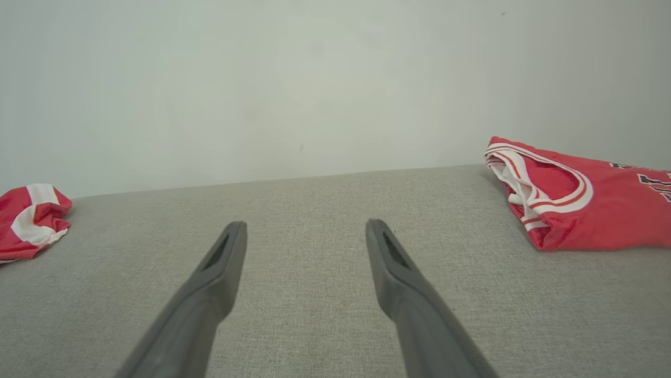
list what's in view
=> Two pieces of red and white fabric on a grey surface, a pale wall behind, and two gripper fingers in front.
Is the surface at column 502, row 242 more in the foreground than the surface at column 108, row 87?
=> yes
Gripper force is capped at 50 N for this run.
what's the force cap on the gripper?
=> The gripper force is capped at 50 N.
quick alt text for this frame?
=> Gripper facing red and white fabric on a grey surface
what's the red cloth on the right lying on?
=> It's lying on the grey surface, near the pale wall.
How far away does the point @ column 597, row 204 sit from the point where this was shot? No need to be exact. Use a full sentence.
=> The point @ column 597, row 204 lies at roughly 28 cm from the camera.
